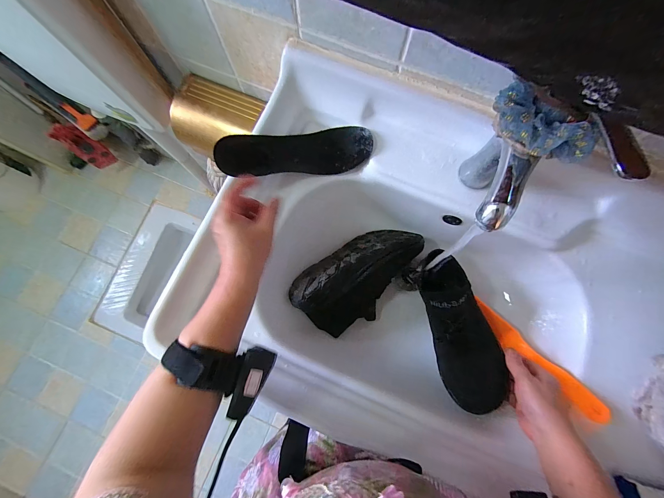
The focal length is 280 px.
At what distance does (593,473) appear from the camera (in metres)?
0.292

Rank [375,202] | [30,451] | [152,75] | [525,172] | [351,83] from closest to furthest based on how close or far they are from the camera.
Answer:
[525,172], [351,83], [375,202], [152,75], [30,451]

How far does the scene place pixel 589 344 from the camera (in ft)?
1.352

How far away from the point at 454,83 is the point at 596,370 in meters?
0.453

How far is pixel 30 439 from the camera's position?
113.5 cm

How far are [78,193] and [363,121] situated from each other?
1.476m

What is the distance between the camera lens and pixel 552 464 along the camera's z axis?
31.4 centimetres

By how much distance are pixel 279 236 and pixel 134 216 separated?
121.2 centimetres

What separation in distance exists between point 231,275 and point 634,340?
56.8cm

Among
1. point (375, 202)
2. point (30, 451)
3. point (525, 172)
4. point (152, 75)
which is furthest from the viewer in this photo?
point (30, 451)

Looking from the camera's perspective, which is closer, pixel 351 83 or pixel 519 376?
pixel 519 376

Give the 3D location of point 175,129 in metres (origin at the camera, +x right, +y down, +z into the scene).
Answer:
(-0.337, -0.258, 0.605)

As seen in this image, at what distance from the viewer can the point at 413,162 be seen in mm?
430

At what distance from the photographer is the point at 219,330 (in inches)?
11.15

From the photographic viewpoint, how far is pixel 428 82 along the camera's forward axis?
384 mm

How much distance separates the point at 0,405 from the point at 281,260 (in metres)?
1.536

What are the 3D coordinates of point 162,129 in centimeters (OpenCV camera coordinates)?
(-41.8, -29.5, 69.0)

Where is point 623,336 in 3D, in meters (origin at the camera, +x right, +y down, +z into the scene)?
(0.430, 0.129, 0.413)

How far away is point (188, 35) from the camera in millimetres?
500

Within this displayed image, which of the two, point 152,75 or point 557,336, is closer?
point 557,336

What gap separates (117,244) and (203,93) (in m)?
1.030

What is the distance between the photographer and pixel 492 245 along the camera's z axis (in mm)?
497

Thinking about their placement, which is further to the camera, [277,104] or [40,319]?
[40,319]
